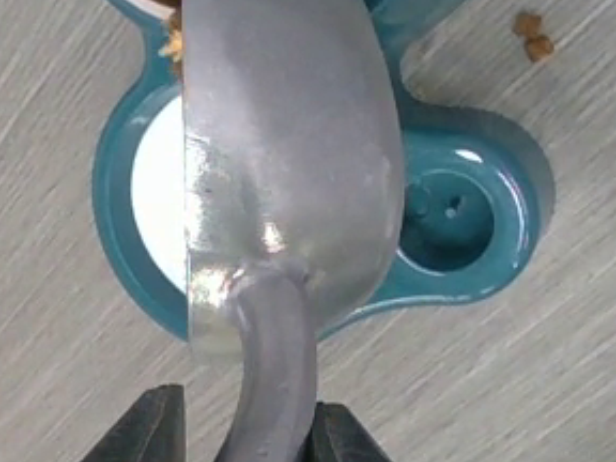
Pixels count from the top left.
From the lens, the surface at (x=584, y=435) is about fourteen inches away.
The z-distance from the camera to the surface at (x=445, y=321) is fourteen inches.
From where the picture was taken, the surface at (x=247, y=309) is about six inches away.
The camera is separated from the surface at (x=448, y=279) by twelve inches.
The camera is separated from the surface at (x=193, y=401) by sixteen inches.
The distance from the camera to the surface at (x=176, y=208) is fourteen inches.
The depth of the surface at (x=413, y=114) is thirteen inches.
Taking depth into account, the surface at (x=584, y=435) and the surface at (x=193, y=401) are seven inches apart.
